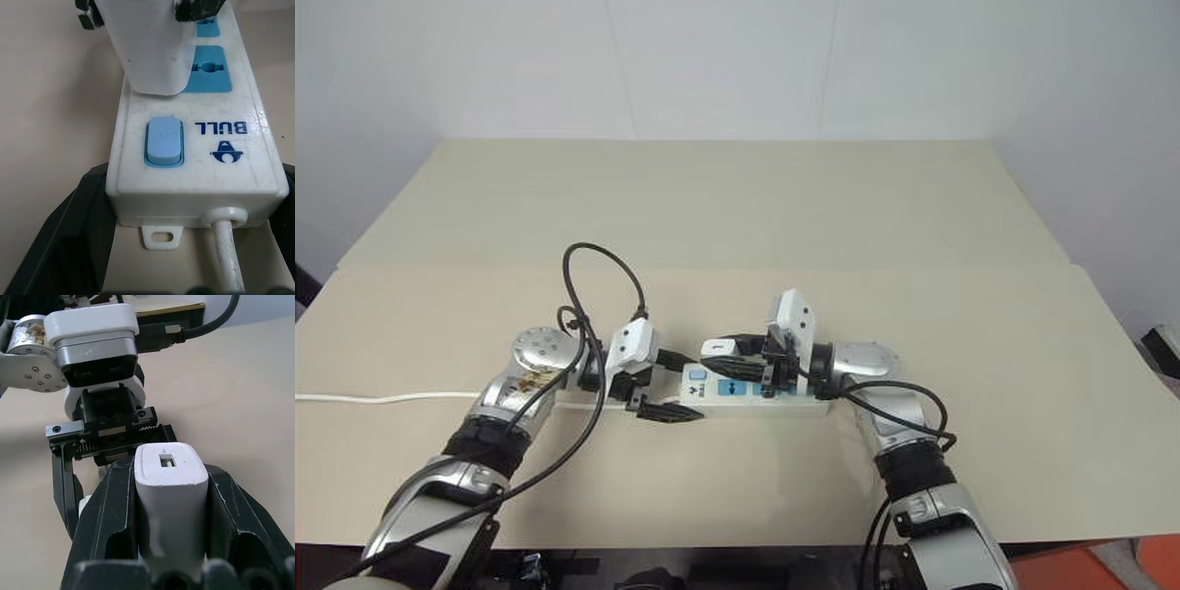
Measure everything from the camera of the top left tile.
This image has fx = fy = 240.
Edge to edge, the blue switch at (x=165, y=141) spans 1.3 cm.
